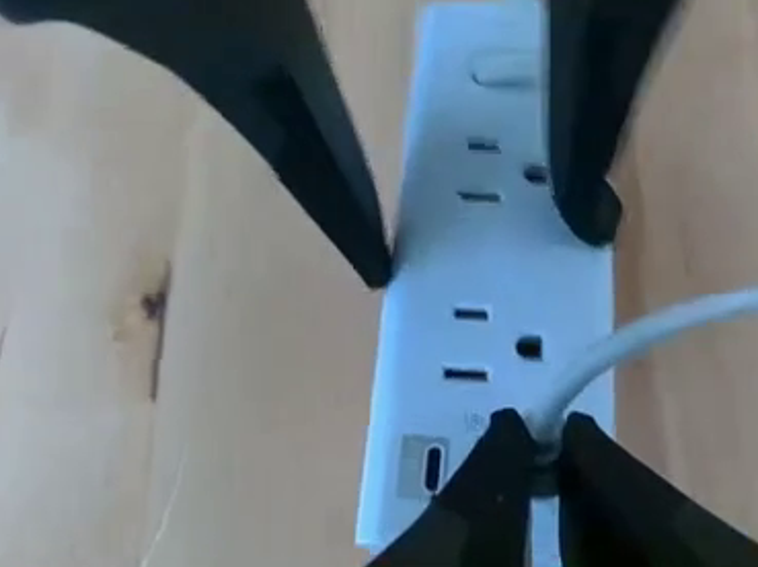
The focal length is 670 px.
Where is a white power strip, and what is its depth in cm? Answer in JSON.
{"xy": [500, 290], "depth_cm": 13.2}
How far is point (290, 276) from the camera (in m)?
0.175
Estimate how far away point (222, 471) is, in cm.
15.8
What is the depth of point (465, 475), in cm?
8.1
